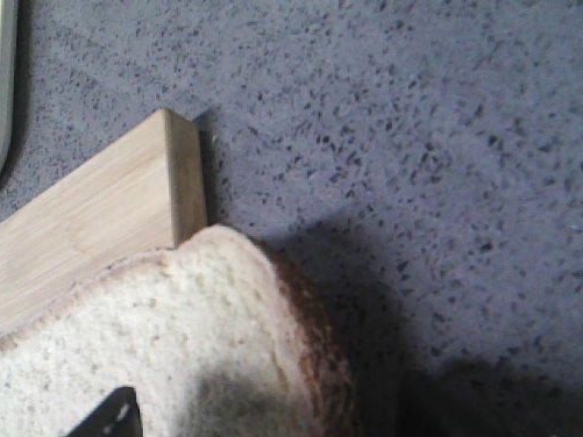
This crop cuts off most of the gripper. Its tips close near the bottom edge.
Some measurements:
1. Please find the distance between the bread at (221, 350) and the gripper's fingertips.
2.3cm
